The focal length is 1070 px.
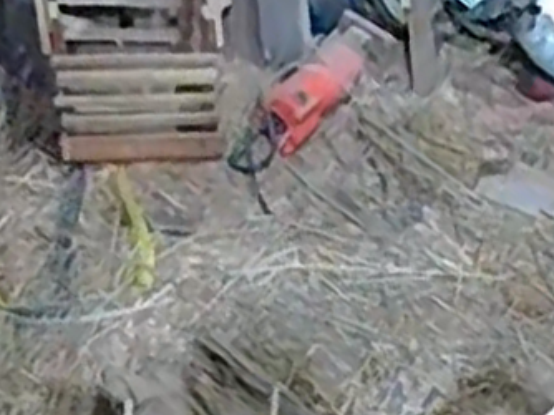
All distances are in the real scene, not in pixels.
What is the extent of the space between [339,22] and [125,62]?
1.071 feet

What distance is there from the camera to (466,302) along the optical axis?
1.135 meters

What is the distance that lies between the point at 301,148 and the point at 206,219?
0.181 metres

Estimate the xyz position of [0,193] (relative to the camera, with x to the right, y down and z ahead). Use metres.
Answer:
(-0.306, -0.014, 1.229)

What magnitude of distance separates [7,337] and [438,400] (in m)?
0.425

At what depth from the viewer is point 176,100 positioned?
129.5 cm

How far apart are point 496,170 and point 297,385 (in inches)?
17.70

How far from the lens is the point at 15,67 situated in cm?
136.8

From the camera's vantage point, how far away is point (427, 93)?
143.8 cm

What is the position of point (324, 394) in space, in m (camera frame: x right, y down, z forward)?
(0.046, 0.180, 1.027)

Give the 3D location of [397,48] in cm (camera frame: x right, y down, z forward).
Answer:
(16.4, -21.4, 147.5)

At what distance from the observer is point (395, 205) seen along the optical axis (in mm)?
1262

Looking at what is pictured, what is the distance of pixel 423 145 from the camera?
4.467 feet

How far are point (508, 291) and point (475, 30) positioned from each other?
20.81 inches

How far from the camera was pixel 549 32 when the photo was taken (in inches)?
53.21

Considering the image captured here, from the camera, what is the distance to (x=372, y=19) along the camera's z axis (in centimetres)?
147.7

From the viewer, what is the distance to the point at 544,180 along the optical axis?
1326 millimetres

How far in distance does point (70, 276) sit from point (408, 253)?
0.367 m
